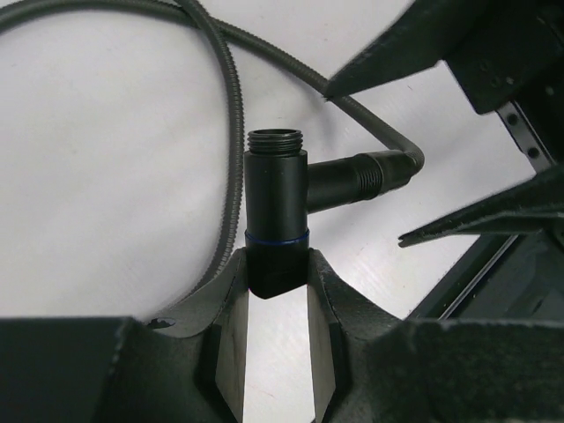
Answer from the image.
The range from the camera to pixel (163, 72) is 29.8 cm.
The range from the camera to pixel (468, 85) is 18.2 cm.
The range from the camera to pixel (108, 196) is 27.6 cm.
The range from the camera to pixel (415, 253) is 33.8 cm.
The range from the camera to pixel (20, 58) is 27.2 cm.
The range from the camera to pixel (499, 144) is 37.9 cm.
